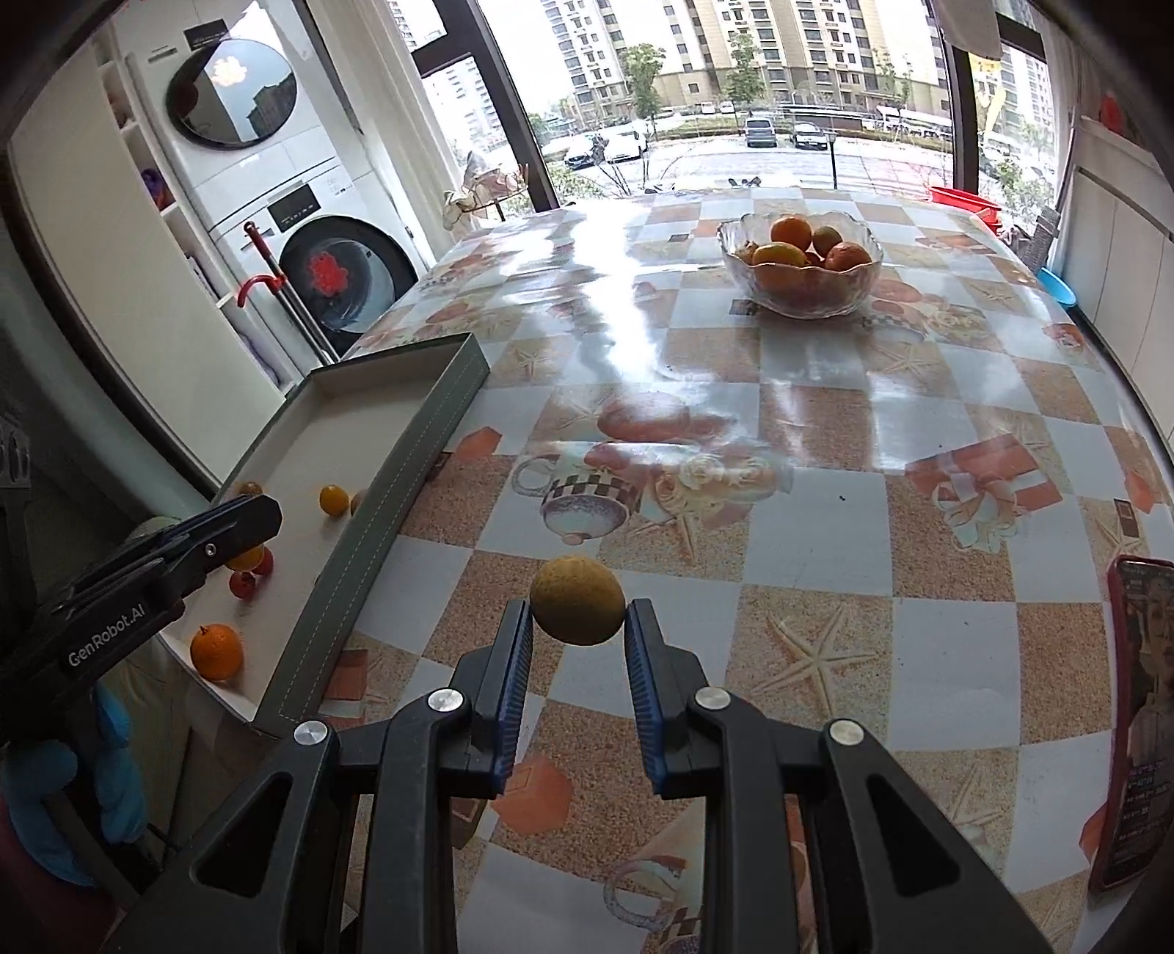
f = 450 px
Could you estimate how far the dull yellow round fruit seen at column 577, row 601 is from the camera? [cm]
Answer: 11.5 centimeters
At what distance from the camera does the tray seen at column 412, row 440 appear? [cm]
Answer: 25.6 centimeters
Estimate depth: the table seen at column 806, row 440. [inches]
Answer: 8.2 inches
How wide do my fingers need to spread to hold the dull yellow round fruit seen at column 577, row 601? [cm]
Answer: 2.6 centimeters
